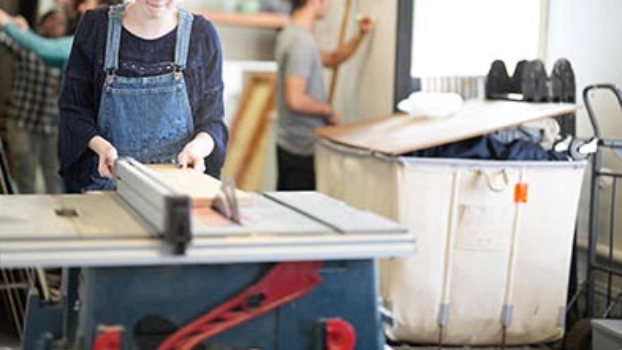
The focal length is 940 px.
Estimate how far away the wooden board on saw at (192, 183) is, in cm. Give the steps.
Edge pixels: (146, 165), (241, 206)
Actual size: about 21.2 cm
Size in pixels = sqrt((241 - 146)^2 + (206 - 165)^2) = 103 px
Depth = focal length * actual size / size in pixels = 940 * 21.2 / 103 = 193.5 cm
